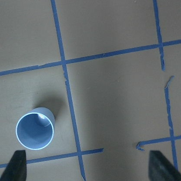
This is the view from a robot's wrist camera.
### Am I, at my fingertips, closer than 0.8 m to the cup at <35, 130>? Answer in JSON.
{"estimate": true}

